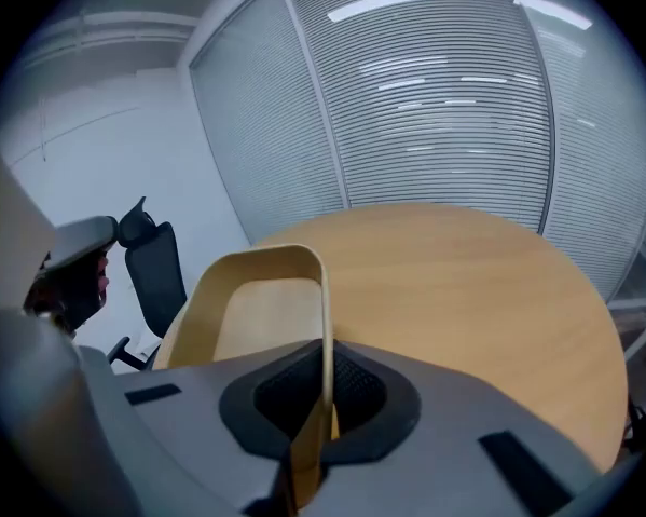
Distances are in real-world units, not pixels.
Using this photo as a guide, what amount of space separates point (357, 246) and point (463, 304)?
0.281 metres

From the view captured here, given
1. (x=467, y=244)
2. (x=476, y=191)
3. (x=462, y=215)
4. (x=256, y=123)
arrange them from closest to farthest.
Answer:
(x=467, y=244) → (x=462, y=215) → (x=476, y=191) → (x=256, y=123)

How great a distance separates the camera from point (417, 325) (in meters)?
0.192

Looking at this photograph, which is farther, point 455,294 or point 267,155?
point 267,155

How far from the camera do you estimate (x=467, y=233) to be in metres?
0.337

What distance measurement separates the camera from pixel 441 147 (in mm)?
531

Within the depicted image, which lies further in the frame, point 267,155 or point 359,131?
point 267,155

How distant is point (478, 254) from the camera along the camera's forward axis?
0.863 ft

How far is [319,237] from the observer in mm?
545

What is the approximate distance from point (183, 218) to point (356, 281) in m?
1.578

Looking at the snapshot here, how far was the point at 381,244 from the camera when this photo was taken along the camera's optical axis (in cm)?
40.3

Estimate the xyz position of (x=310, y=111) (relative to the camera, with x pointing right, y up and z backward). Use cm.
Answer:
(-7.7, 77.4, -69.4)

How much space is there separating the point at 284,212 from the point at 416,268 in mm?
1067

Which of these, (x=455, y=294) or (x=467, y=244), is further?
(x=467, y=244)

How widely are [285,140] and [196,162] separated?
96.0 centimetres

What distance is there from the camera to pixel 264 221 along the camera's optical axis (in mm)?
1339

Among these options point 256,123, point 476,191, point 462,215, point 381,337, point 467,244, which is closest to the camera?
point 381,337

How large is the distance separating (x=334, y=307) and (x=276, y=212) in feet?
3.623

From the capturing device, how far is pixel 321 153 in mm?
807

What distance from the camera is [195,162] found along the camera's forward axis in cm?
113.6

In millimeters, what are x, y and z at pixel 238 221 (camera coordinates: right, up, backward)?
(-835, 365, -1511)

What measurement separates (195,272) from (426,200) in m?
1.816

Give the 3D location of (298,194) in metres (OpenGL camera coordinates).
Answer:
(-0.165, 0.420, -1.034)
